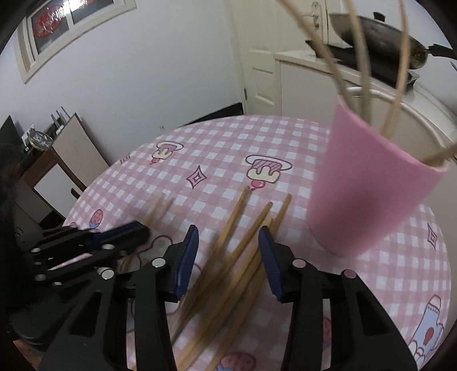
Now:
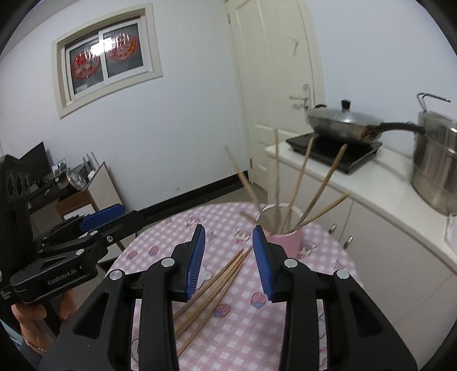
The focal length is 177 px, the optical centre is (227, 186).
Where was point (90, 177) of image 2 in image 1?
[57, 133]
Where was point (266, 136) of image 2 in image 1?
[263, 62]
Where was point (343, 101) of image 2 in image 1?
[375, 13]
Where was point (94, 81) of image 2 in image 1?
[58, 34]
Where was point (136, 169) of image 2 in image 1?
[112, 113]
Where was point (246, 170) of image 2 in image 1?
[240, 102]
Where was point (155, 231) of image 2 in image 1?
[103, 181]
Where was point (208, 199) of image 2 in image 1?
hidden
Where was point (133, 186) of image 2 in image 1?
[111, 133]
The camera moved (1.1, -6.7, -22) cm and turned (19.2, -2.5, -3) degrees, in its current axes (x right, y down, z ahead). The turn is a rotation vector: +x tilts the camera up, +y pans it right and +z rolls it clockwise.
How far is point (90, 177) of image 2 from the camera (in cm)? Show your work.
Match in image 1: (57, 133)
Lens distortion: too large to triangulate
Estimated depth ≈ 98.0 cm
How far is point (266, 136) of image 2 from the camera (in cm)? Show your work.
Match in image 1: (263, 62)
Lens distortion: too large to triangulate
Estimated depth ≈ 145.5 cm
